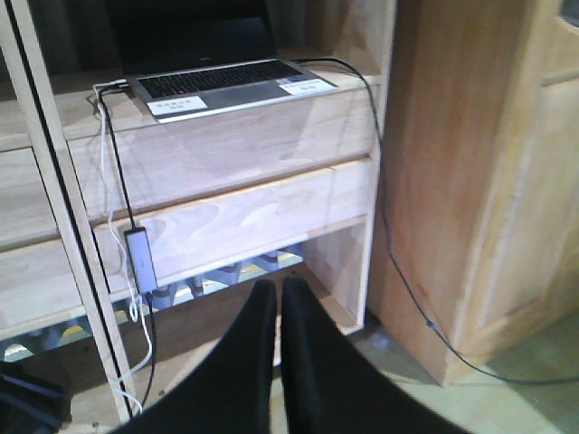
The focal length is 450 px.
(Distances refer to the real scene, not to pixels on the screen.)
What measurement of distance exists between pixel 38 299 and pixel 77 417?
1.290 ft

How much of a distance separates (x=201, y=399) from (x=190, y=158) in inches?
27.69

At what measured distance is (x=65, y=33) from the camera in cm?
90.6

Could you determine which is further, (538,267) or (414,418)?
(538,267)

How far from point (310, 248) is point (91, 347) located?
25.44 inches

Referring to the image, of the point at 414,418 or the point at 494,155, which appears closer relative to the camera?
the point at 414,418

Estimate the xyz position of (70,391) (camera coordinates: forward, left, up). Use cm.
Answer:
(102.5, 47.4, -44.2)

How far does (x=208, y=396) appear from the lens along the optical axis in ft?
0.218

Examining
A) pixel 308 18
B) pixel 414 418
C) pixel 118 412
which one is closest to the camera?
pixel 414 418

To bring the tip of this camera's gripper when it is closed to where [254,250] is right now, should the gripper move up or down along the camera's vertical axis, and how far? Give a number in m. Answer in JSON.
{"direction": "down", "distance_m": 0.075}

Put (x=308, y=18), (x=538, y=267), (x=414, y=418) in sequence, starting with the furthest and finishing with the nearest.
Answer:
1. (x=538, y=267)
2. (x=308, y=18)
3. (x=414, y=418)

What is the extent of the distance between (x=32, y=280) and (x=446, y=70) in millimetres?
828

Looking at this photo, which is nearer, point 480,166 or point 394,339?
point 480,166

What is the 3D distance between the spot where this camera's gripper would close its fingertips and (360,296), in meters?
1.082

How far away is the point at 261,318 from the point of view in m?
0.093

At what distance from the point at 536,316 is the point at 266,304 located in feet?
4.583

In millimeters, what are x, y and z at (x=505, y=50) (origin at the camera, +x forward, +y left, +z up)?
(760, -382, 250)

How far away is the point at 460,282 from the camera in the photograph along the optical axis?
100.2 centimetres

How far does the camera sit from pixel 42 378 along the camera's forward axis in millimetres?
1053

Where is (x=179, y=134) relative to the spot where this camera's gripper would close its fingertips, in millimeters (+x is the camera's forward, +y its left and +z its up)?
(601, 160, 133)

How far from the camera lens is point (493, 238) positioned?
945 mm

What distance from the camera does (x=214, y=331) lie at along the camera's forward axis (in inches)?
46.39

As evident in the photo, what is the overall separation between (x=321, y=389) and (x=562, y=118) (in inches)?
38.79

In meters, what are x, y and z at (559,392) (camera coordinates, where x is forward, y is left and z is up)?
(1.143, -0.716, -0.498)

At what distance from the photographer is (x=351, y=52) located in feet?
3.011

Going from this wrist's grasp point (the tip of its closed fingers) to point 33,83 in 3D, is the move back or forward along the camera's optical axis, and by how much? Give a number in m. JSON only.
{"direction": "forward", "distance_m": 0.484}

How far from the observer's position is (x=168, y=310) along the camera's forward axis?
125.2 centimetres
